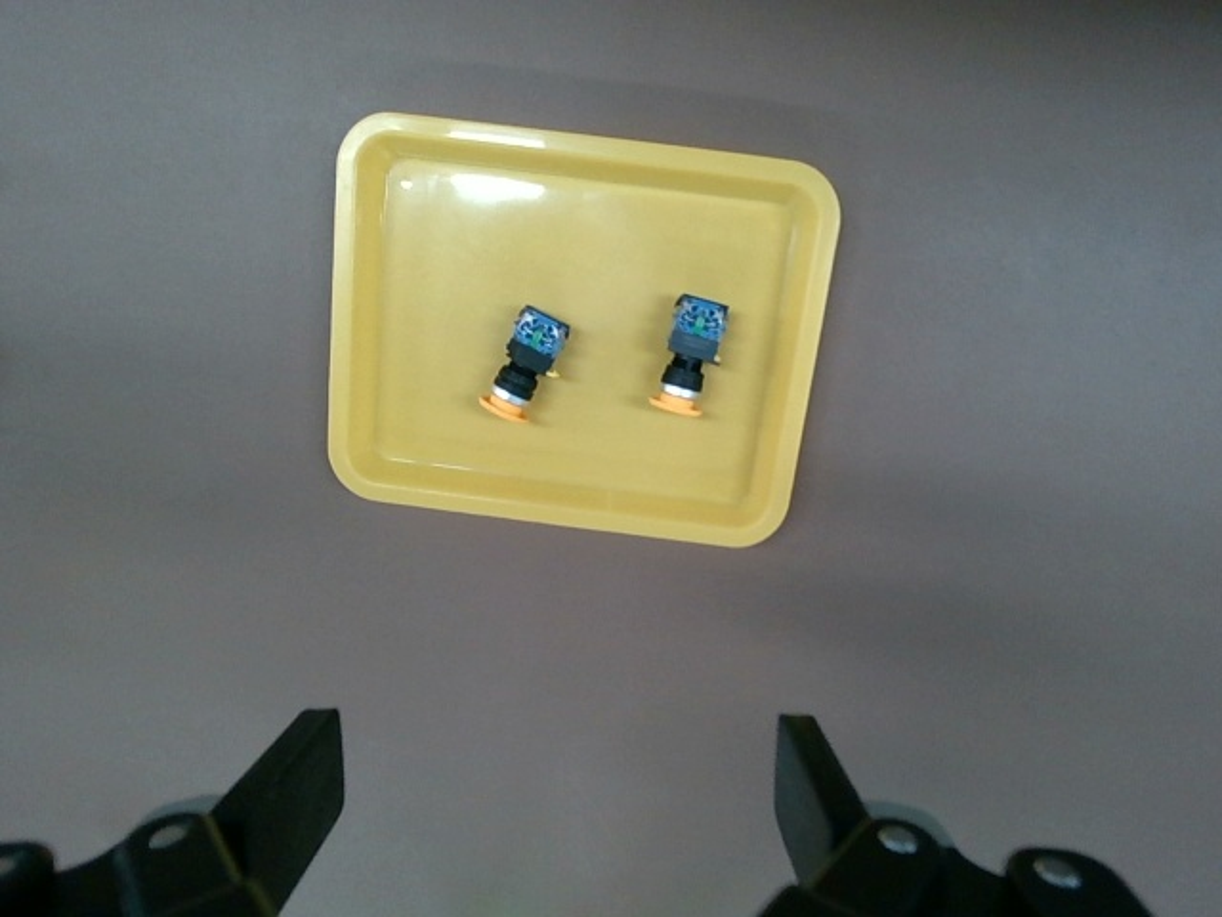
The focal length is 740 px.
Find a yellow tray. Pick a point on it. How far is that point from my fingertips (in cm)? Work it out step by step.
Where the fingertips would meet: at (567, 730), depth ≈ 16.4 cm
Yellow tray: at (468, 220), depth ≈ 52.0 cm
Forward = object depth − fingertip depth = 52.0 − 16.4 = 35.6 cm
Right of the fingertips ≈ -9.3 cm
Down from the fingertips ≈ -23.0 cm
Total distance = √(forward² + right² + down²) = √(35.6² + (-9.3)² + (-23.0)²) = 43.4 cm
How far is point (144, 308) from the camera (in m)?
0.545
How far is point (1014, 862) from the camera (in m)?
0.100
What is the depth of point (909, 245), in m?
0.509
